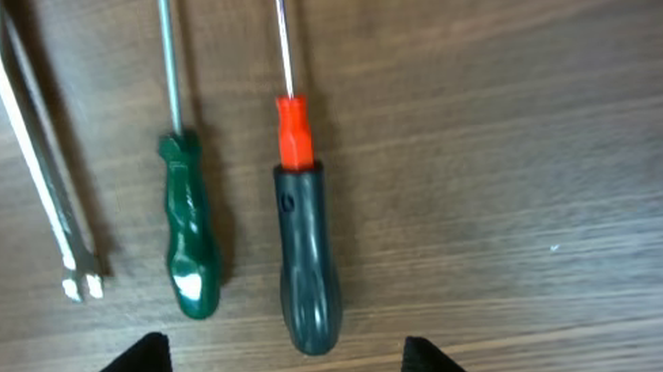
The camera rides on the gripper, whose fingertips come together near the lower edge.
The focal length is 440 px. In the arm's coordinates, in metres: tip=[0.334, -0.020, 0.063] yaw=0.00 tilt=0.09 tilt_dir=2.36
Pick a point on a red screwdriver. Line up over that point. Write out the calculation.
Red screwdriver: pixel (309, 274)
Spot straight below the gripper: (296, 237)
Gap right in the image ~ 0.005 m
Gap up in the image ~ -0.014 m
Image right, in the arm's axes = (cos(yaw), sin(yaw)) = (cos(0.00), sin(0.00)) = (1.000, 0.000)
Image up, in the arm's axes = (-sin(yaw), cos(yaw)) = (0.000, 1.000)
Move = gap right * image right + gap up * image up = 0.005 * (1.000, 0.000) + (-0.014) * (0.000, 1.000) = (0.005, -0.014) m
New position = tip + move = (0.334, -0.020) + (0.005, -0.014) = (0.339, -0.034) m
Length of the move = sqrt(0.005**2 + (-0.014)**2) = 0.015 m
Already lined up (within 0.02 m)? 0.015 < 0.02, so yes
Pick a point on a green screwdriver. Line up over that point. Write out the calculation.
Green screwdriver: pixel (194, 254)
Spot straight below the gripper: (296, 237)
Gap right in the image ~ -0.037 m
Gap up in the image ~ -0.011 m
Image right, in the arm's axes = (cos(yaw), sin(yaw)) = (cos(0.00), sin(0.00)) = (1.000, 0.000)
Image up, in the arm's axes = (-sin(yaw), cos(yaw)) = (0.000, 1.000)
Move = gap right * image right + gap up * image up = -0.037 * (1.000, 0.000) + (-0.011) * (0.000, 1.000) = (-0.037, -0.011) m
New position = tip + move = (0.334, -0.020) + (-0.037, -0.011) = (0.297, -0.031) m
Length of the move = sqrt((-0.037)**2 + (-0.011)**2) = 0.039 m
Already lined up (within 0.02 m)? 0.039 >= 0.02, so no
